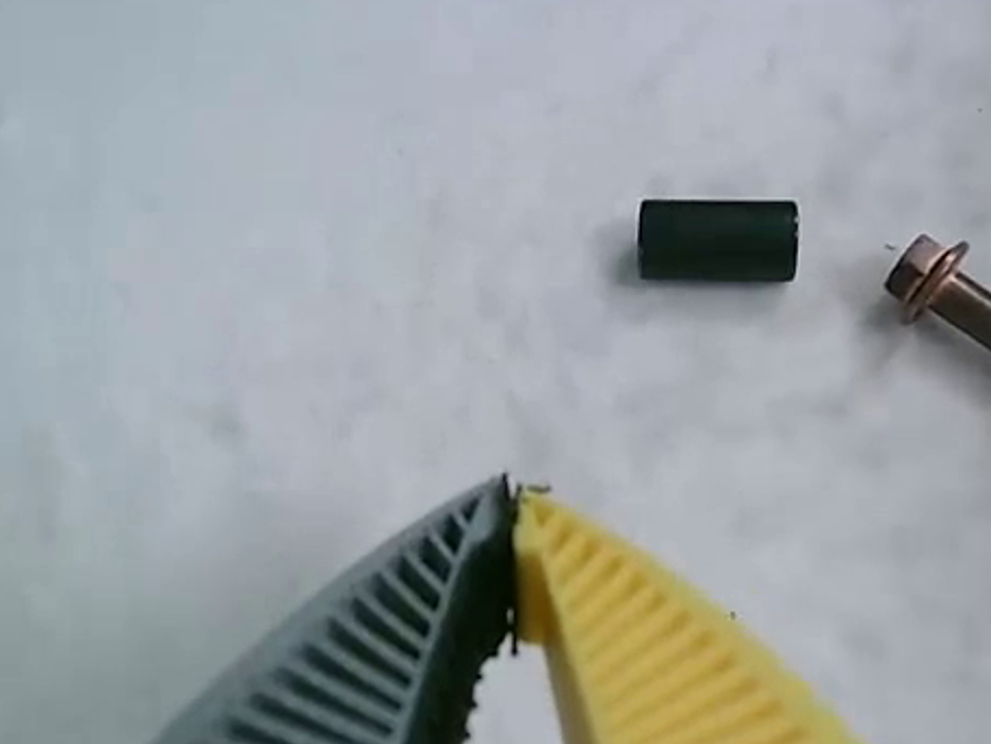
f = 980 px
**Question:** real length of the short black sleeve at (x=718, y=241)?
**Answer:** 3.2 cm.

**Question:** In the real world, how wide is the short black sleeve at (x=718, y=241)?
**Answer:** 1.6 cm.

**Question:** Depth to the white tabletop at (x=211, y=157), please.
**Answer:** 23.4 cm.

